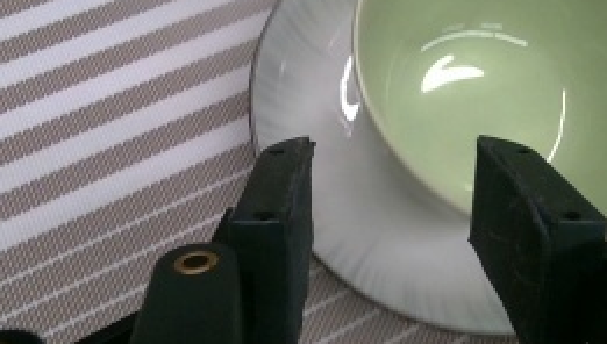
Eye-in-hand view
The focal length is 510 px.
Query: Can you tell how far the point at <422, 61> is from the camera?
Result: ~21.1 centimeters
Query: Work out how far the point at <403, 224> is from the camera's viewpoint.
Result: ~20.9 centimeters
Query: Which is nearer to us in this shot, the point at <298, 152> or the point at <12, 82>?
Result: The point at <298, 152>
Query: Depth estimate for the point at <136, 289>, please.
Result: ~20.6 centimeters
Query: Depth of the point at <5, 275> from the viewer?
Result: ~20.7 centimeters
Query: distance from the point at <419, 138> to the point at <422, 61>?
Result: ~3.3 centimeters
